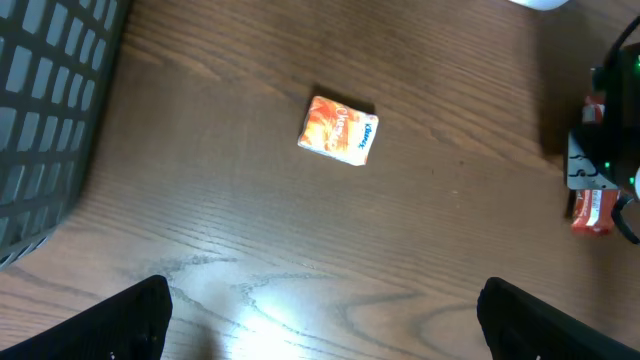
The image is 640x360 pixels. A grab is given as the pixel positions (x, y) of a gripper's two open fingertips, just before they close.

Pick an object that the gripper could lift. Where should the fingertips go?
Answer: [[325, 166], [346, 99]]

